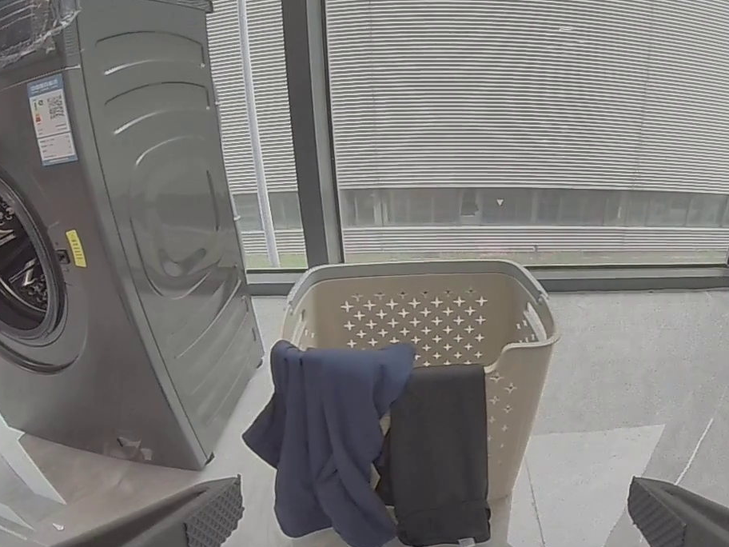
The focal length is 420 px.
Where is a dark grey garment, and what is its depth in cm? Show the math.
Pixel: (432, 464)
Endpoints: (380, 457), (487, 454)
Span in the image = √((487 − 380)² + (457 − 454)²) = 107 px
Real span ≈ 14.2 cm
Depth = focal length × real span / span in the image = 420 × 14.2 / 107 = 55.7 cm
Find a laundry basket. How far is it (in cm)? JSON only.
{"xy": [484, 314], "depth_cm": 75.2}
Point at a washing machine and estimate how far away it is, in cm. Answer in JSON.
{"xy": [53, 131], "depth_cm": 40.0}
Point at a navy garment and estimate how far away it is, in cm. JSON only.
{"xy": [320, 425], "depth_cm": 49.0}
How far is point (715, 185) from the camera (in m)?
1.257
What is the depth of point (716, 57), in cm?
106.0
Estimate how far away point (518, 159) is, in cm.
123.1
